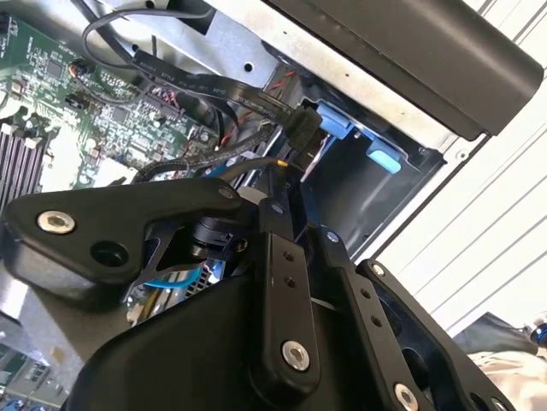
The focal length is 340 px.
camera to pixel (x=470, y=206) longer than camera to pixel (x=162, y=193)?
yes
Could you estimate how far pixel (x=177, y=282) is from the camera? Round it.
I'd estimate 25 cm.
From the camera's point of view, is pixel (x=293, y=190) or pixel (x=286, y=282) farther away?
Pixel (x=293, y=190).
